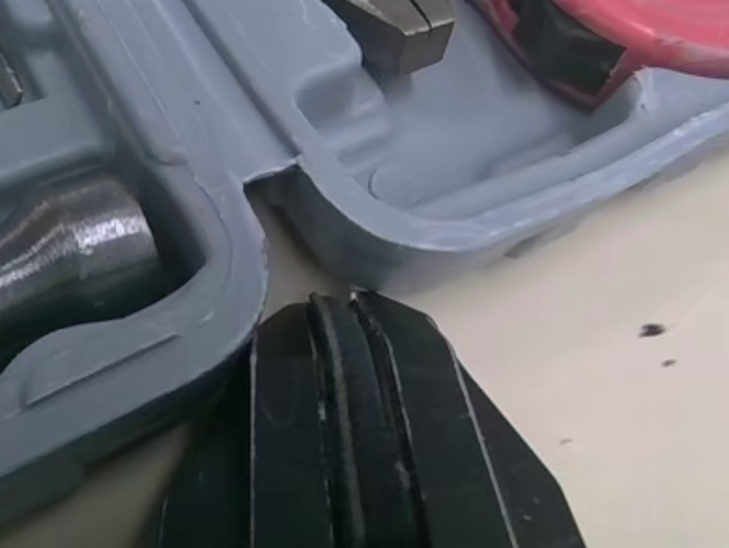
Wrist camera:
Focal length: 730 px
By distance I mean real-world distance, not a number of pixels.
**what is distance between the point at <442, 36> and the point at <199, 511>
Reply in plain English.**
roughly 7.6 centimetres

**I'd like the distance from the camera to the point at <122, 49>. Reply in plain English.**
It's 9.2 centimetres away.

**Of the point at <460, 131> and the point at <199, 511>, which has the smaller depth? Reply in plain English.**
It looks like the point at <199, 511> is nearer.

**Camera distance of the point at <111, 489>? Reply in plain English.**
Around 8.4 centimetres.

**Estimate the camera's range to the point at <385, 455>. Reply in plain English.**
It's about 6.6 centimetres away.

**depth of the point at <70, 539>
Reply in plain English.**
About 8.1 centimetres from the camera.

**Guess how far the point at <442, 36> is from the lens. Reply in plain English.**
It's 10.9 centimetres away.

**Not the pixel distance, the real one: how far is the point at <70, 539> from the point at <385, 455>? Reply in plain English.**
Roughly 4.0 centimetres in a straight line.

